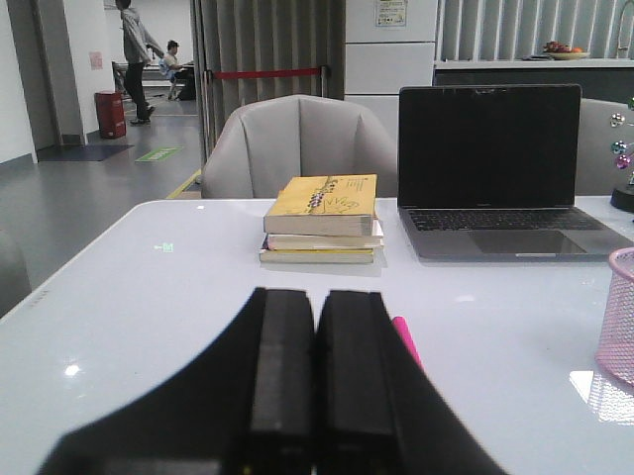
Operator: How far is the spot at column 198, row 417 from the spot at column 422, row 181?
(A) 287 millimeters (B) 795 millimeters (C) 478 millimeters (D) 1322 millimeters
Robot: B
Operator: how far is it the spot at column 607, row 450 to the spot at column 595, row 448
Roughly is fine.
Robot: 8 millimeters
Operator: Can you estimate how far the spot at column 366, row 193 is from the spot at column 268, row 357?
(A) 636 millimeters (B) 944 millimeters
Robot: A
Operator: hey which is further back, the spot at column 422, row 181 or the spot at column 213, row 409
(A) the spot at column 422, row 181 (B) the spot at column 213, row 409
Robot: A
Operator: What depth does the camera see the spot at column 366, row 193 at?
(A) 3407 millimeters (B) 1205 millimeters (C) 2026 millimeters (D) 717 millimeters
Robot: D
Operator: Could you check which is nearer to the camera, the spot at column 198, row 417 or the spot at column 595, row 448?
(A) the spot at column 198, row 417 (B) the spot at column 595, row 448
Robot: A
Operator: Give me the depth of the spot at column 607, row 450.
(A) 117 millimeters (B) 200 millimeters (C) 342 millimeters
Robot: C
